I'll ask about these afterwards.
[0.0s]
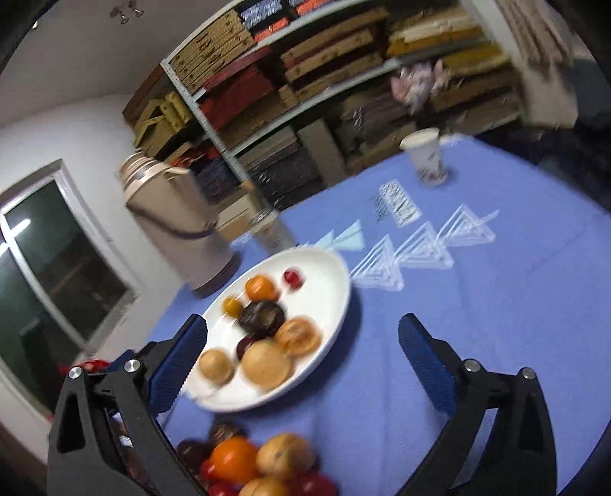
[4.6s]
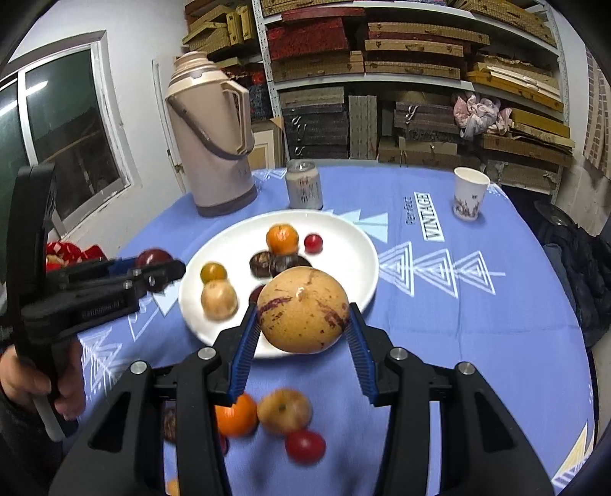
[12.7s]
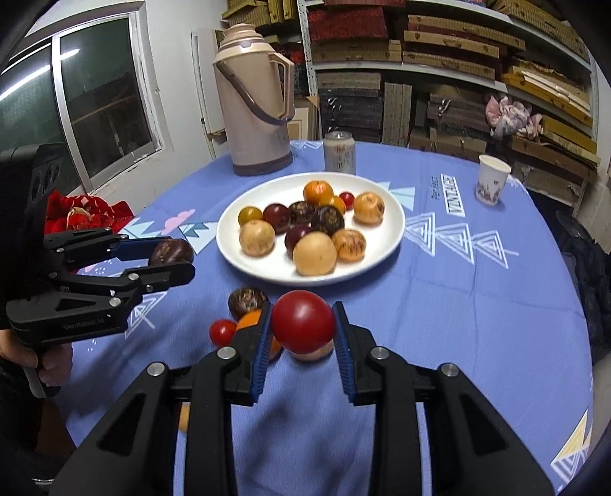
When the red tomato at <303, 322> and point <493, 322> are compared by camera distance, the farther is point <493, 322>.
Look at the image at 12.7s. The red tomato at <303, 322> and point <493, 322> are 22.9 cm apart.
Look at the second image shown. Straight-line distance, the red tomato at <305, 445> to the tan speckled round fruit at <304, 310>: 12.4 cm.
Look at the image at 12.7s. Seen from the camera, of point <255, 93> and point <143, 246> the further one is point <255, 93>.
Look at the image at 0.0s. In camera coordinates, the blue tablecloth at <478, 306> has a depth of 15.5 cm.
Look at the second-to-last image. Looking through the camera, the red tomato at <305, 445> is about 13.1 cm away.
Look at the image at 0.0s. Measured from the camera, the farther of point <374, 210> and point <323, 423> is point <374, 210>.
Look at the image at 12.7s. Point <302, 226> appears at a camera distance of 27.0 cm.
